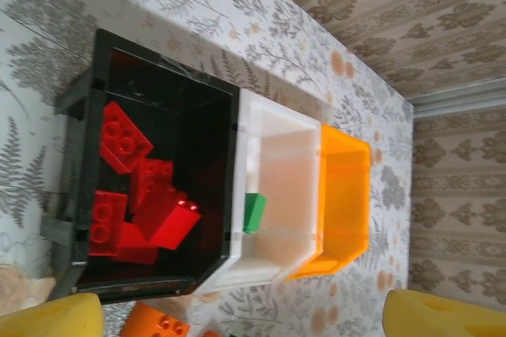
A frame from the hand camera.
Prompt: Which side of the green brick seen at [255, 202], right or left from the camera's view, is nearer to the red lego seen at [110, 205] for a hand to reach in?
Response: Left.

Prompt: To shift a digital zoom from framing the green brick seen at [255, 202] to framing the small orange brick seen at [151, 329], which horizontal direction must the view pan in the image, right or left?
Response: Left.

